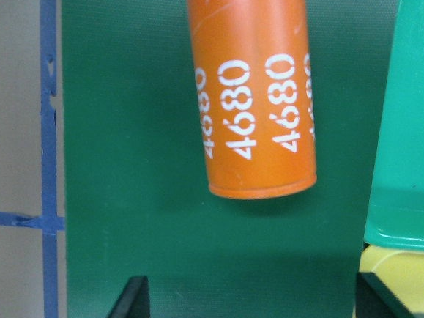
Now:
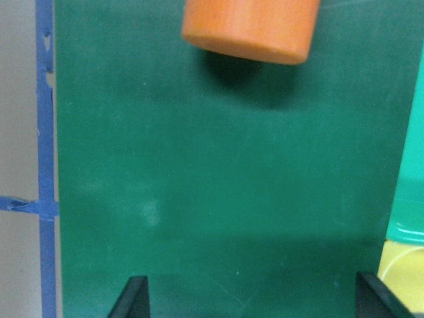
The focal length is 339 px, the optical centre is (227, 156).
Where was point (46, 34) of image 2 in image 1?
[50, 60]
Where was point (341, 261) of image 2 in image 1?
[325, 264]
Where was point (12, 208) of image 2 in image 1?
[16, 223]
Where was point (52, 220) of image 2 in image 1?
[54, 234]
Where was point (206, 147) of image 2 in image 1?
[200, 162]
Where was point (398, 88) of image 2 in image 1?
[370, 106]
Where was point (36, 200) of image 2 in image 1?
[40, 215]
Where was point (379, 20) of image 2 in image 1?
[350, 47]
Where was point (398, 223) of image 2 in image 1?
[378, 229]
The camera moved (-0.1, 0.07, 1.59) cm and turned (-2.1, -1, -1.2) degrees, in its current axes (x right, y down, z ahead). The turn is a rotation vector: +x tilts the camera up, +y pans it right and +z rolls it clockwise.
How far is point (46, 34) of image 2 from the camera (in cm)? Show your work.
Match in image 1: (50, 60)
Lens distortion: small
Without the rotation = (50, 60) rotated by (2.1, 1, 1.2) degrees = (58, 44)
Shift in x = 58 - 46 = 12 px
Pixels from centre = 58 - 227 = -169 px
Depth = (focal length × move right - pixels from centre × move ahead) / shift = (339 × (-0.1) - (-169) × 1.59) / 12 = (-33.9 - (-268.71)) / 12 = 234.81 / 12 = 19.6 cm
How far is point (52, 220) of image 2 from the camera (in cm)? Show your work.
Match in image 1: (54, 234)
Lens distortion: small
Without the rotation = (54, 234) rotated by (2.1, 1, 1.2) degrees = (61, 217)
Shift in x = 61 - 52 = 9 px, too small to triangulate
Estimated depth ≈ 22.7 cm
